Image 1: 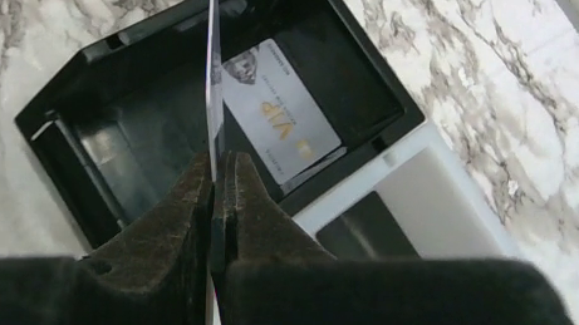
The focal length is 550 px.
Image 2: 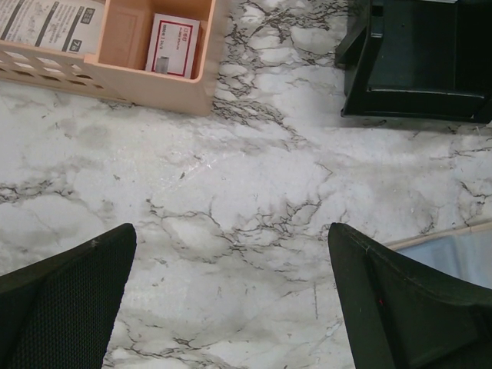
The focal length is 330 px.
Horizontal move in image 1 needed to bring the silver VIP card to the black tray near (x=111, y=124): left.
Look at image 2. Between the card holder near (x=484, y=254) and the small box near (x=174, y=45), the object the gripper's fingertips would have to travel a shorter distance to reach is the small box.
